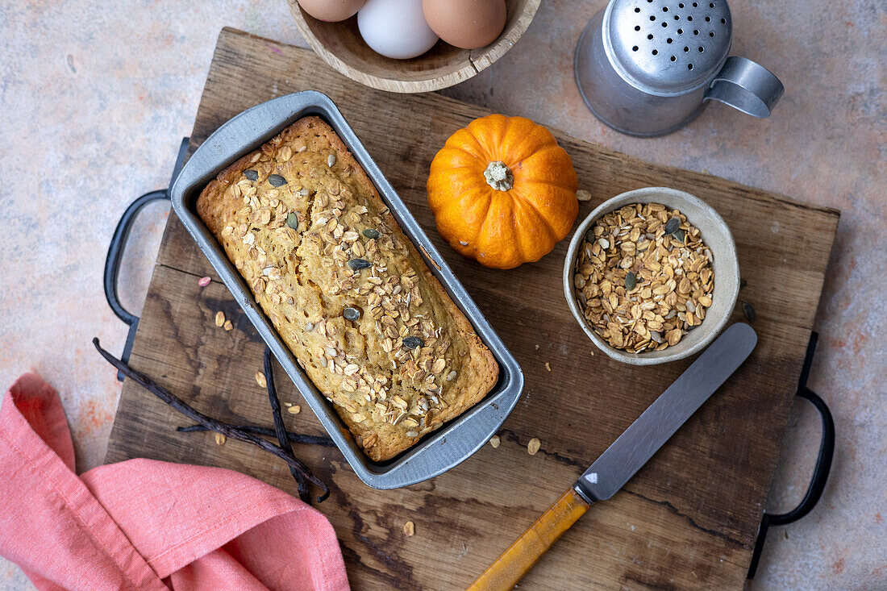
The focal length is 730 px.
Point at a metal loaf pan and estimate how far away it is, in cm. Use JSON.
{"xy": [434, 442], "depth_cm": 43.3}
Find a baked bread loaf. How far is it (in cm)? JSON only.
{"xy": [346, 289], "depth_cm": 43.0}
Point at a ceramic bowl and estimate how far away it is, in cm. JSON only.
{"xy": [719, 266], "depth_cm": 47.3}
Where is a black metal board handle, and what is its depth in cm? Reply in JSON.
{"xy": [121, 249], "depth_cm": 53.4}
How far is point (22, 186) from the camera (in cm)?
58.2
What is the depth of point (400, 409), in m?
0.43
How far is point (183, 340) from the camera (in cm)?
50.8
